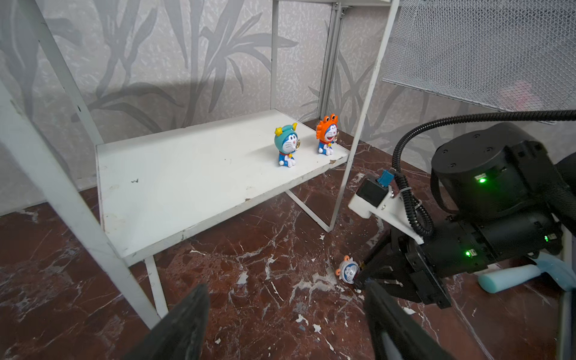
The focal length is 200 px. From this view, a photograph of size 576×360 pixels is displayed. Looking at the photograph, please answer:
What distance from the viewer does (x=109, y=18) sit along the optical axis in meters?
0.378

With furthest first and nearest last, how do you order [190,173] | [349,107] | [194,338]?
[349,107], [190,173], [194,338]

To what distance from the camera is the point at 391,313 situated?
72 millimetres

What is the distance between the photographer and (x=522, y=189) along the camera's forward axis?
17.6cm

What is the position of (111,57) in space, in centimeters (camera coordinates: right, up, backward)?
(-35.1, 22.7, -40.3)

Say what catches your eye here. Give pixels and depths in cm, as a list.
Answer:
- orange figurine (326,134): 26.8 cm
- teal figurine (285,146): 24.0 cm

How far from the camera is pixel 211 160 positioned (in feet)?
0.849

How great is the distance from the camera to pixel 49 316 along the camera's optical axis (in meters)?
0.260

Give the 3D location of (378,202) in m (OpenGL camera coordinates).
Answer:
(0.113, -0.027, -0.249)

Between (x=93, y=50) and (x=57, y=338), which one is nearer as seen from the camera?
(x=57, y=338)

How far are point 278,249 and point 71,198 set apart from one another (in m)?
0.286

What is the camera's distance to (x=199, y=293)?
8.6 cm

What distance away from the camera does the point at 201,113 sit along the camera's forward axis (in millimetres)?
567

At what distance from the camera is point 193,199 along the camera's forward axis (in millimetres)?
203

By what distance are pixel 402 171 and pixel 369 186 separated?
396 mm

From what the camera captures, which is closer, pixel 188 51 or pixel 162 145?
pixel 162 145

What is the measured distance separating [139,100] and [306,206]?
443mm

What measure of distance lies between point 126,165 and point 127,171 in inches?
0.55
